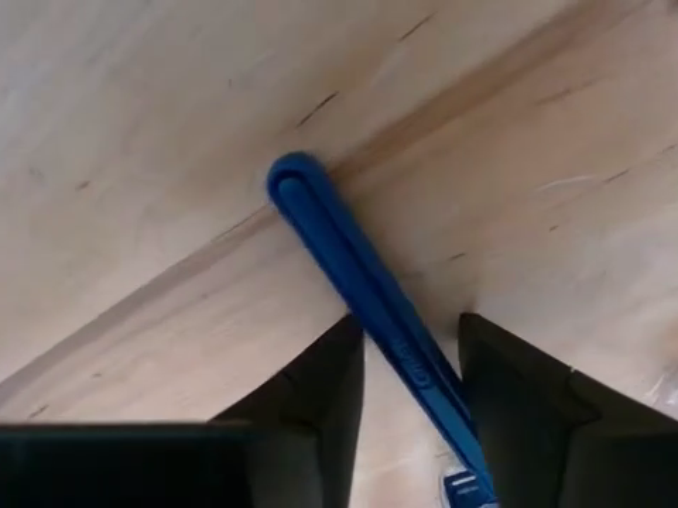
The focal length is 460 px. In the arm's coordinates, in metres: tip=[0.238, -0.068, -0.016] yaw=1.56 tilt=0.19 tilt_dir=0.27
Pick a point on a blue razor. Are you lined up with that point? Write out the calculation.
Blue razor: at (362, 288)
Going straight down, the gripper lands at: (414, 337)
Offset right in the image: about -0.012 m
Offset up in the image: about 0.020 m
Image right, in the arm's axes = (cos(yaw), sin(yaw)) = (cos(1.56), sin(1.56)) = (0.011, 1.000)
Image up, in the arm's axes = (-sin(yaw), cos(yaw)) = (-1.000, 0.011)
Move = offset right * image right + offset up * image up = -0.012 * (0.011, 1.000) + 0.020 * (-1.000, 0.011) = (-0.020, -0.012) m
Goal = tip + move = (0.238, -0.068) + (-0.020, -0.012) = (0.218, -0.080) m
Length of the move = sqrt((-0.020)^2 + (-0.012)^2) = 0.023 m
Lined up (within 0.02 m)? 0.023 >= 0.02, so no
